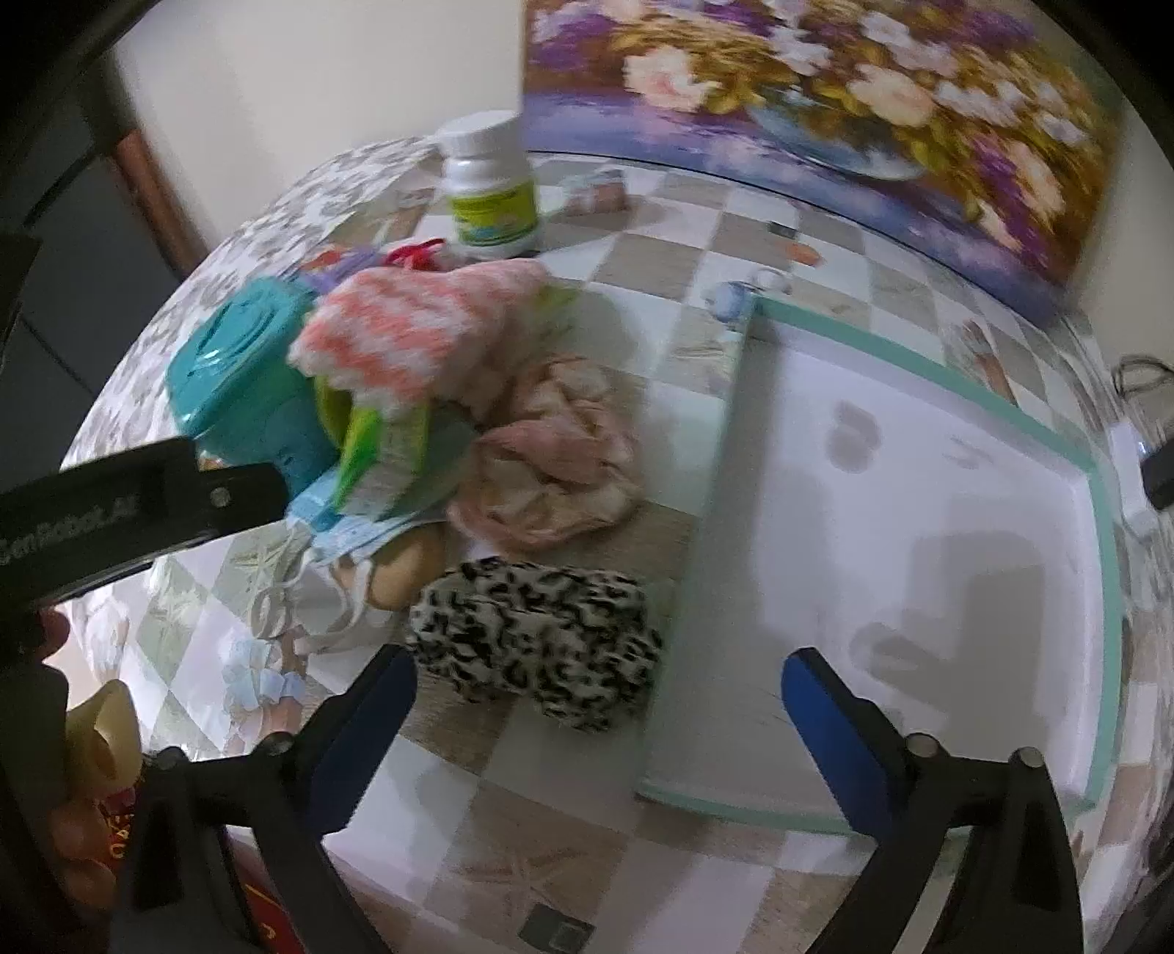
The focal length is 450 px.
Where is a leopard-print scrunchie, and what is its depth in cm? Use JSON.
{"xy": [564, 637], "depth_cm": 14.3}
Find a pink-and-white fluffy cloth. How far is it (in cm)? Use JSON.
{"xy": [397, 339], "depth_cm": 13.9}
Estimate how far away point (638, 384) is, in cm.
22.4
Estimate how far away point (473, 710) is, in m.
0.164
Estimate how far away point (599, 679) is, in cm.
14.7
